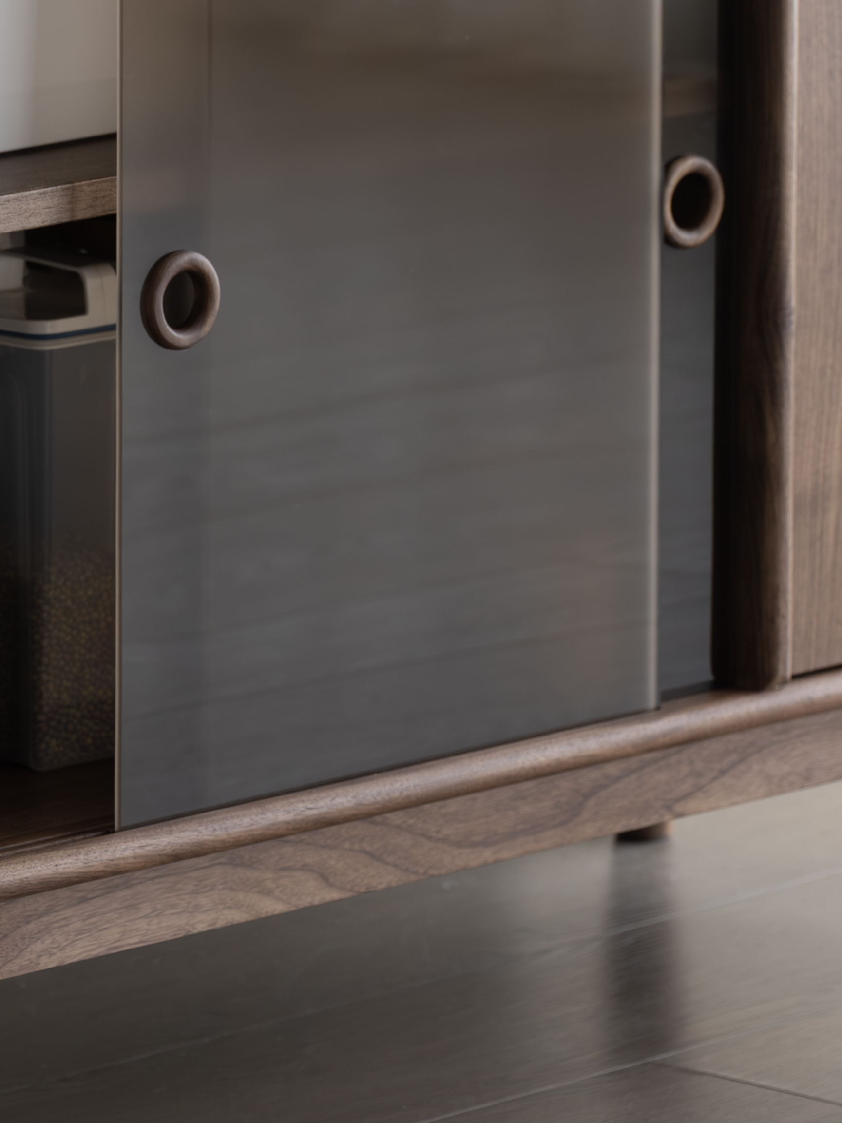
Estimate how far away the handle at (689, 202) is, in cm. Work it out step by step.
Edge pixels: (693, 154), (688, 248)
Actual size: about 5.0 cm
Apparent size = sqrt((693 - 688)^2 + (248 - 154)^2) = 94 px
Focal length: about 11400 px
Distance from the camera = focal length * actual size / apparent size = 11400 * 5.0 / 94 = 606.4 cm
